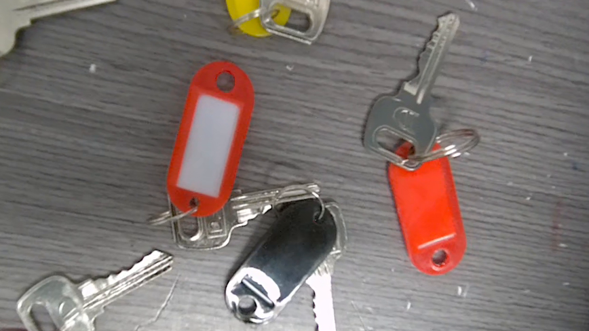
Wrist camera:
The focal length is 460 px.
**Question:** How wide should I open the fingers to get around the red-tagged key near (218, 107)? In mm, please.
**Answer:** roughly 21 mm

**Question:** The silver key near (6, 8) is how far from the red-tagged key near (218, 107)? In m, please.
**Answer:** Somewhere around 0.070 m.

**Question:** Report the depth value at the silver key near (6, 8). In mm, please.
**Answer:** 138 mm, roughly.

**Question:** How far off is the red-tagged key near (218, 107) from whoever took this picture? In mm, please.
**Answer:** Estimated at 149 mm.

